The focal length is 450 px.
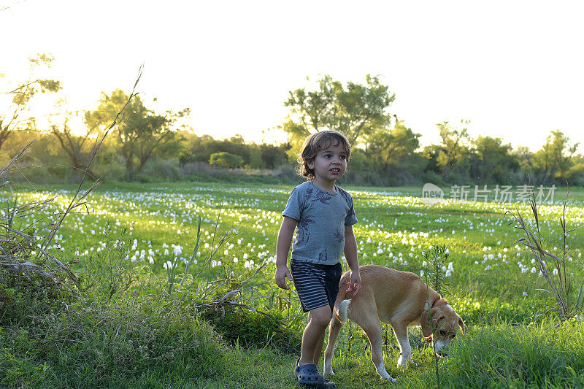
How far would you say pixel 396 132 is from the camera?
73.2m

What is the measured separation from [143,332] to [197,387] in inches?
22.5

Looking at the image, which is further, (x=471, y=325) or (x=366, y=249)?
(x=366, y=249)

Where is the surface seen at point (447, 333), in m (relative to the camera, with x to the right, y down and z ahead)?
(1.28, 1.15, 3.72)

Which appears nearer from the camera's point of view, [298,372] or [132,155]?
[298,372]

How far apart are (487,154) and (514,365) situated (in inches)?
3076

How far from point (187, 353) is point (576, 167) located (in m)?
87.7

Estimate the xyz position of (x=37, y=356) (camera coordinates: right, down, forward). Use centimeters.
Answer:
(-180, 115, 320)

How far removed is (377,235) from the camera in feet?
37.1

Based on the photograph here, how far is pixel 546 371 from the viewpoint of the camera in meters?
2.80

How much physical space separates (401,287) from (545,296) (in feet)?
12.1

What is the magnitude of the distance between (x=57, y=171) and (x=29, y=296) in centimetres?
3424

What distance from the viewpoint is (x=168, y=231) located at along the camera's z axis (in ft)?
36.0

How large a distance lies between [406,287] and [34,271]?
3104 mm

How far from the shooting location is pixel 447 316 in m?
3.76

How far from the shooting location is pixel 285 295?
5.31m

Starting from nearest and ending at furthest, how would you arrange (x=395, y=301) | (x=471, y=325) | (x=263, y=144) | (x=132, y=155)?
(x=395, y=301), (x=471, y=325), (x=132, y=155), (x=263, y=144)

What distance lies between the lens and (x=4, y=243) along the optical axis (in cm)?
395

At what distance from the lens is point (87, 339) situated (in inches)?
130

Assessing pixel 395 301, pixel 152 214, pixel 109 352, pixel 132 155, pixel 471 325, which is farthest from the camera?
pixel 132 155

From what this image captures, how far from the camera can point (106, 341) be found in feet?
10.8

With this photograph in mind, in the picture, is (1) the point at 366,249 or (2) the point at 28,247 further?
(1) the point at 366,249

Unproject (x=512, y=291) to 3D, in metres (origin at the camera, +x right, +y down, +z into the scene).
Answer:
(3.24, 1.43, 6.66)
